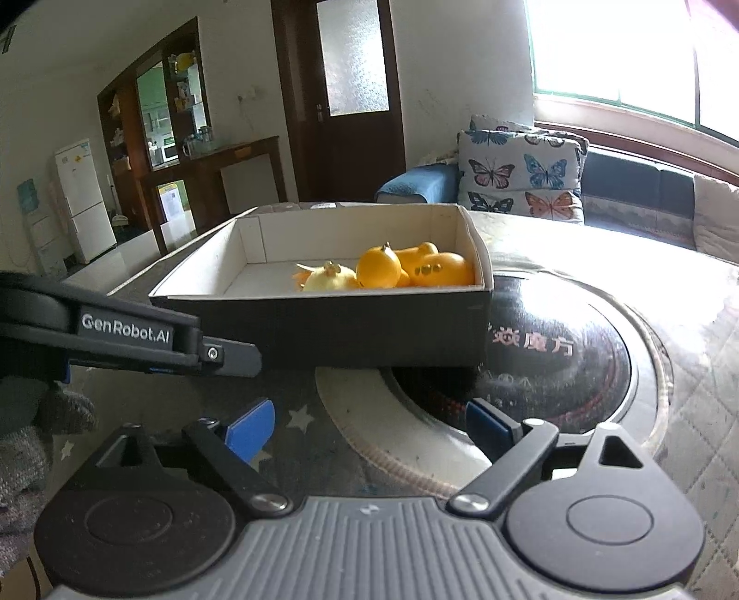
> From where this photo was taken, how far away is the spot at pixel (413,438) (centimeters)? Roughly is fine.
21 cm.
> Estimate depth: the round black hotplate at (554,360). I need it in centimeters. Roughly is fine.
25 cm.
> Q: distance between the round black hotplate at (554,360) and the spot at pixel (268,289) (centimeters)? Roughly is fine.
30 cm.
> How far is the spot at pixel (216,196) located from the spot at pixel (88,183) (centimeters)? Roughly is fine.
192 cm.
